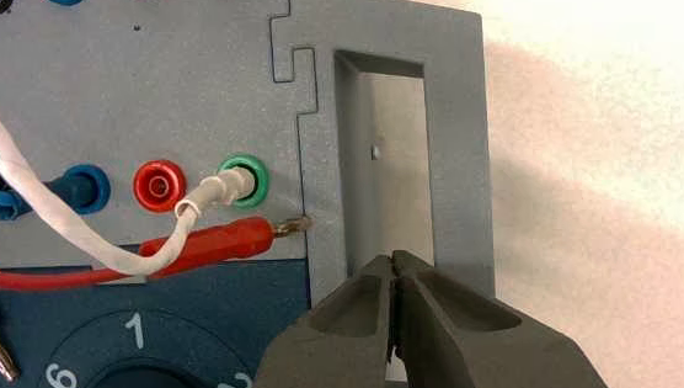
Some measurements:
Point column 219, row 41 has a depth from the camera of 135 mm.
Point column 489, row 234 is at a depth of 129 mm.
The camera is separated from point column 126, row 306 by 148 mm.
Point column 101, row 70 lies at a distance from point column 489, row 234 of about 111 mm.
